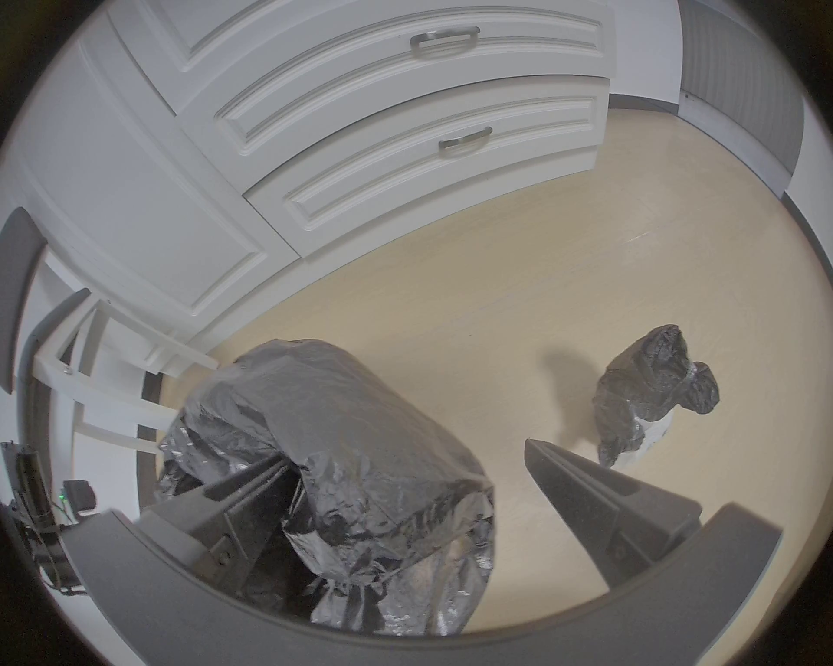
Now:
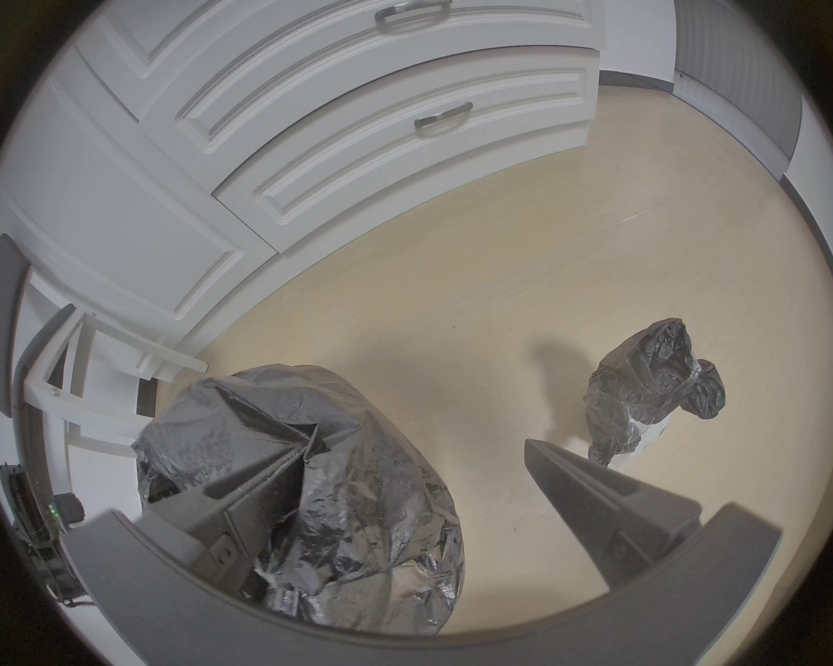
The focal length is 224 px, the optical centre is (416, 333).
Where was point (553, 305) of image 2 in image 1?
[562, 317]
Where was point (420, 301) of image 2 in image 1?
[438, 310]
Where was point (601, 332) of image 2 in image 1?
[607, 342]
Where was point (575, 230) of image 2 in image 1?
[583, 249]
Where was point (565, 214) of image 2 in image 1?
[574, 234]
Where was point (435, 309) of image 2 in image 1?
[452, 318]
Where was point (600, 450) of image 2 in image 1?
[608, 448]
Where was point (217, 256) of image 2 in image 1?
[241, 256]
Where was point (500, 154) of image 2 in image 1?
[514, 176]
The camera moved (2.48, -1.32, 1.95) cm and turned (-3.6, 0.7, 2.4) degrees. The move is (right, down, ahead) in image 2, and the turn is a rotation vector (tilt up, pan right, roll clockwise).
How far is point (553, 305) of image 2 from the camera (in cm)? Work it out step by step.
Same point in image 1: (562, 317)
Lens distortion: too large to triangulate
Depth ≈ 29.4 cm
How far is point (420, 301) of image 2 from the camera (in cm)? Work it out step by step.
Same point in image 1: (438, 310)
Lens distortion: small
With the camera's turn undone = (438, 310) rotated by (3.6, -0.7, -2.4) degrees = (434, 295)
Shift in x = 434 - 420 = 14 px
Pixels from centre = 434 - 416 = 18 px
Depth = (focal length × move right - pixels from centre × move ahead) / shift = (224 × 2.48 - 18 × 1.95) / 14 = (555.52 - 35.1) / 14 = 520.42 / 14 = 37.2 cm
